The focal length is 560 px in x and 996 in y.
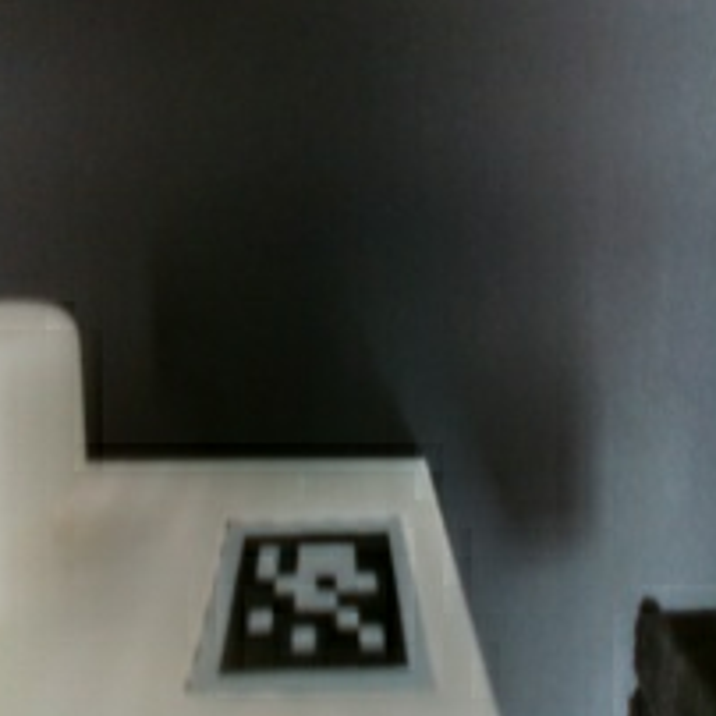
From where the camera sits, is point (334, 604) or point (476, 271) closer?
point (334, 604)

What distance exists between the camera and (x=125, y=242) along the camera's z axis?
0.286 feet

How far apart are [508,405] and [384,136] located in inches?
1.28

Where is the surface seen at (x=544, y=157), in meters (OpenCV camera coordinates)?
(0.030, -0.018, 0.089)

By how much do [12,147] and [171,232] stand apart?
24 millimetres

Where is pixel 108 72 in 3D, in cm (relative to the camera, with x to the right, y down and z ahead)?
(-3.7, -2.4, 8.4)

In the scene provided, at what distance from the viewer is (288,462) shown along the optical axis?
0.298 ft

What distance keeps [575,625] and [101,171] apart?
0.089 m

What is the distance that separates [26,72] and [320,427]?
53 millimetres

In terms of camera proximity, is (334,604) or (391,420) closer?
(334,604)

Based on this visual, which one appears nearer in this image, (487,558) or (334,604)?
(334,604)

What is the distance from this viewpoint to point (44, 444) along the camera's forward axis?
0.065 metres

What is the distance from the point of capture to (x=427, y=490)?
8.5cm

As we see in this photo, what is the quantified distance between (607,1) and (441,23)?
0.026 metres

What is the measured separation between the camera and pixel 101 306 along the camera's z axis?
3.47 inches

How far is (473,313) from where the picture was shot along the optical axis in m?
0.091

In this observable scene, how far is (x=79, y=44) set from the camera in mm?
83

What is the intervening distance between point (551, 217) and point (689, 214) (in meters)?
0.023

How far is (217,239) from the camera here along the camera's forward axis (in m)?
0.088

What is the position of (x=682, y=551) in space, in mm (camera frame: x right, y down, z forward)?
(57, 19, 98)

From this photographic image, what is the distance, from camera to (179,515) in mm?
77
